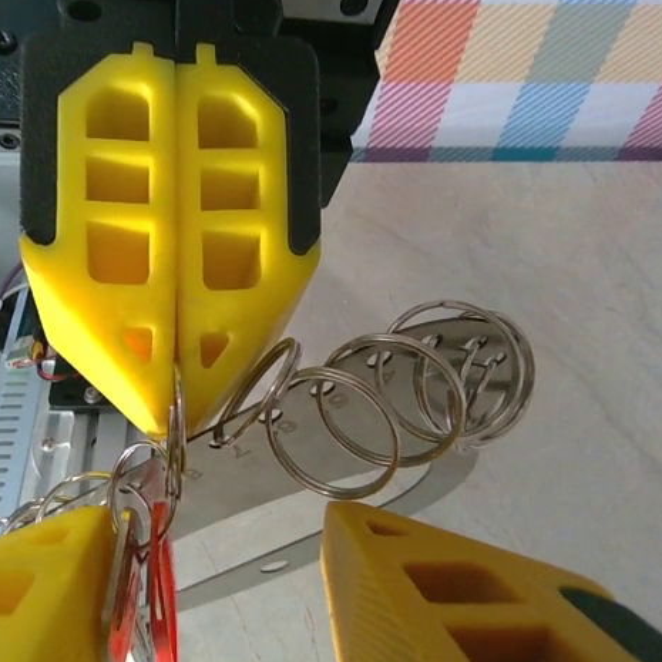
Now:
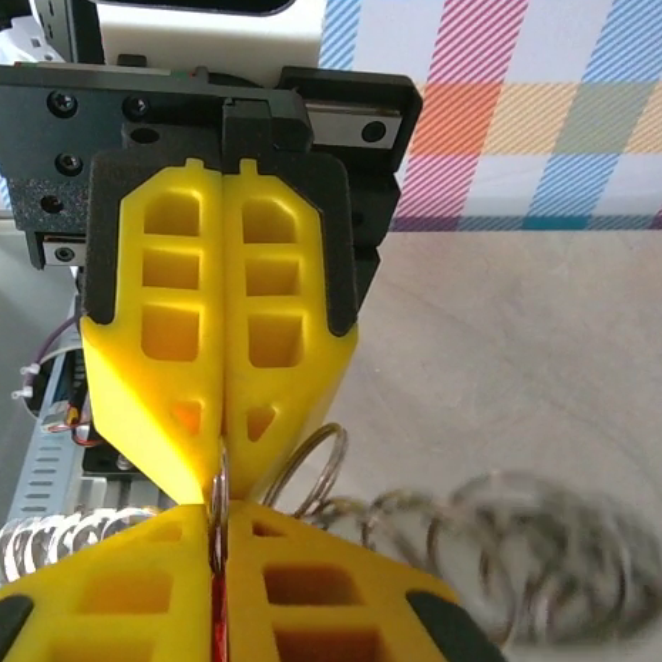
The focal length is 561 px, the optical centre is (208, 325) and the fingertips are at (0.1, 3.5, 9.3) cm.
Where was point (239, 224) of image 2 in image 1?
[195, 125]
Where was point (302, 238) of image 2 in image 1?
[264, 142]
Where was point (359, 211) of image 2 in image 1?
[332, 97]
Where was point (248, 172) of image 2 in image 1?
[205, 61]
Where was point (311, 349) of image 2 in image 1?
[269, 269]
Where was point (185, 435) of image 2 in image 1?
[136, 363]
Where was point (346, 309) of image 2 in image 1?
[309, 225]
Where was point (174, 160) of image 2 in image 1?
[119, 44]
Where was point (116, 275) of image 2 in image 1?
[56, 187]
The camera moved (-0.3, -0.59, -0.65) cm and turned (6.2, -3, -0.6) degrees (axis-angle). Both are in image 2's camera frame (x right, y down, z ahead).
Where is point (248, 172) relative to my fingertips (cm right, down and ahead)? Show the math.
Same point in image 1: (205, 61)
Lens distortion: small
Corrected for the turn = (205, 61) rotated by (-6.2, 3, 0.6) degrees = (236, 132)
Disparity in y = 132 − 172 = -40 px
Pixels from centre = 132 − 325 = -193 px
Depth = (focal length × move down − pixels from centre × move ahead) ÷ disparity = (561 × (-0.59) − (-193) × (-0.65)) ÷ (-40) = (-330.99 − 125.45) ÷ (-40) = -456.44 ÷ (-40) = 11.4 cm
Right of the camera = (x − centre x) × depth ÷ focal length = (248 − 208) × 11.4 ÷ 561 = 0.8 cm
Down from the camera = (y − centre y) × depth ÷ focal length = (172 − 325) × 11.4 ÷ 561 = -3.1 cm
Offset = (right, down, depth) − fingertips = (0.8, -3.1, 11.4) − (0.1, 3.5, 9.3) = (0.7, -6.6, 2.1) cm
Between the fingers? no
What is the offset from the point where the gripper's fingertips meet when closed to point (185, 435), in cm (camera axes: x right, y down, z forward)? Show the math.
Same point in image 1: (136, 363)
Lens distortion: small
Corrected for the turn = (136, 363) rotated by (-6.2, 3, 0.6) degrees = (164, 424)
Disparity in x = 164 − 185 = -21 px
Pixels from centre = 164 − 208 = -44 px
Depth = (focal length × move right − pixels from centre × move ahead) ÷ disparity = (561 × (-0.3) − (-44) × (-0.65)) ÷ (-21) = (-168.3 − 28.6) ÷ (-21) = -196.9 ÷ (-21) = 9.4 cm
Right of the camera = (x − centre x) × depth ÷ focal length = (185 − 208) × 9.4 ÷ 561 = -0.4 cm
Down from the camera = (y − centre y) × depth ÷ focal length = (435 − 325) × 9.4 ÷ 561 = 1.8 cm
Offset = (right, down, depth) − fingertips = (-0.4, 1.8, 9.4) − (0.1, 3.5, 9.3) = (-0.5, -1.7, 0.1) cm
Between the fingers? maybe
